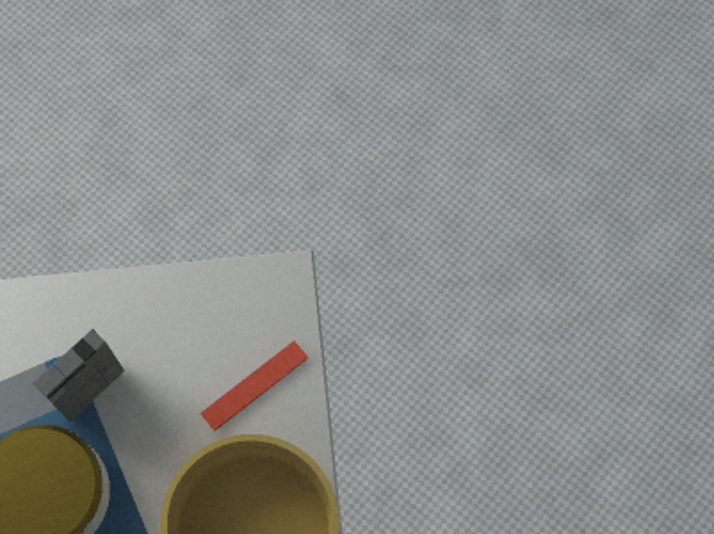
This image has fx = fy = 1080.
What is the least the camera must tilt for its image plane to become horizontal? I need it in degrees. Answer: ~22 deg
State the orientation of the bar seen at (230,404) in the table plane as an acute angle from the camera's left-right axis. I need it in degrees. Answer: ~40 deg
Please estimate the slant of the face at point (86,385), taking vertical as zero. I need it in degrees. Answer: ~0 deg
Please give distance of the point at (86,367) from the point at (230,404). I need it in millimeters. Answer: ~107 mm
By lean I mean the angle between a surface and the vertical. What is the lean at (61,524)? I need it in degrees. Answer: ~89 deg
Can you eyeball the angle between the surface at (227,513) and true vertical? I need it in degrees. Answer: ~90 deg
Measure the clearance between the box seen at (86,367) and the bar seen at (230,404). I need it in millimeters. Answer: ~63 mm
